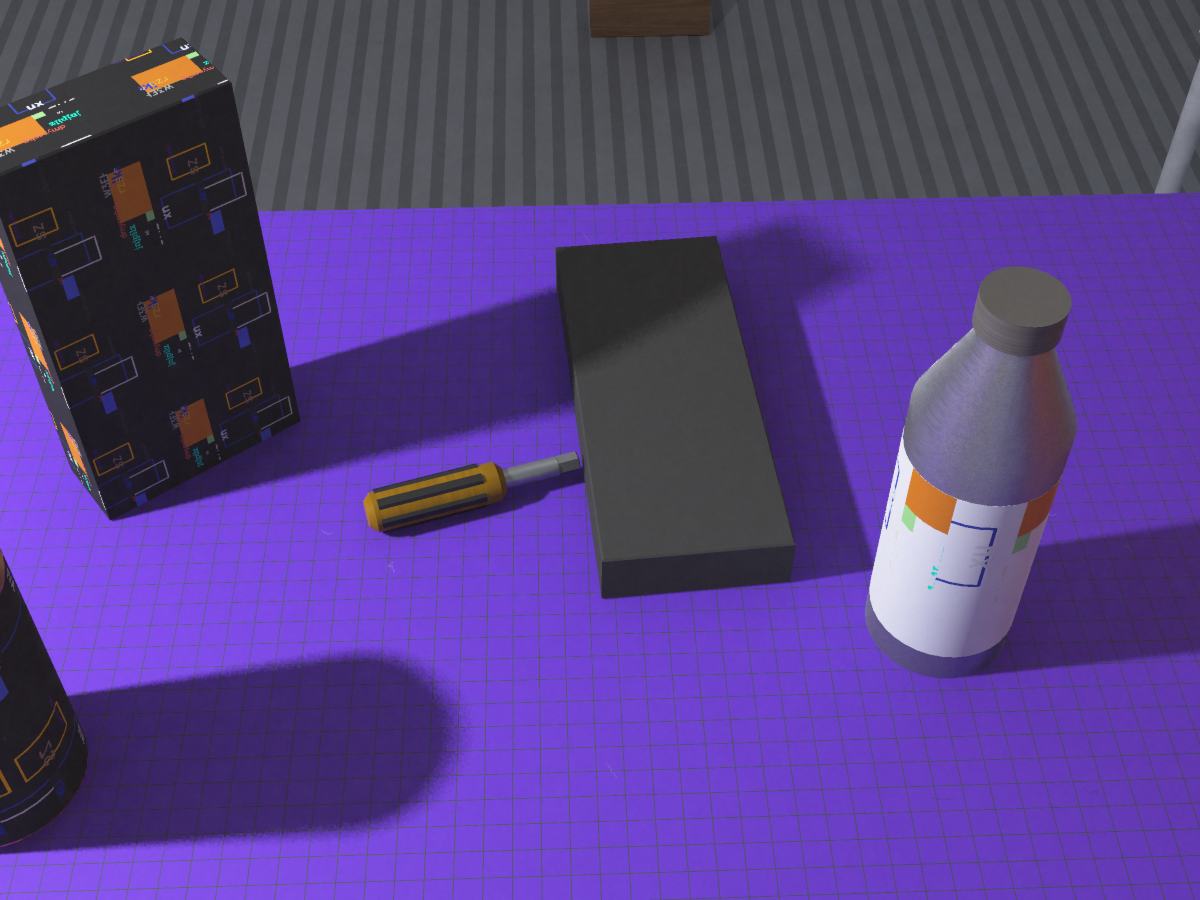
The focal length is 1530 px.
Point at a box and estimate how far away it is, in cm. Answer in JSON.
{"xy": [669, 421], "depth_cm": 67.8}
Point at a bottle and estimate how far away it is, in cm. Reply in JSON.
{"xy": [974, 482], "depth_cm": 53.3}
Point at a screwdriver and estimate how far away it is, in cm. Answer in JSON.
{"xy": [455, 491], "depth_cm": 66.3}
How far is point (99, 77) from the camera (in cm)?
57.7
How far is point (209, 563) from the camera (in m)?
0.657
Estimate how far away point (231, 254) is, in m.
0.626
